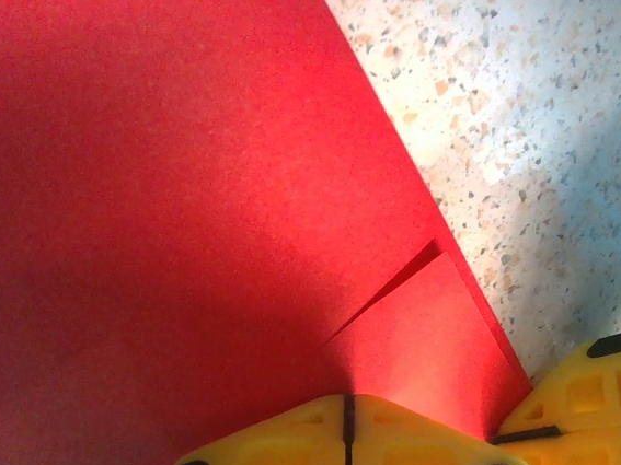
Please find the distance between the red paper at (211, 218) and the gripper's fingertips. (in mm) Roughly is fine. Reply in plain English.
Approximately 53 mm.
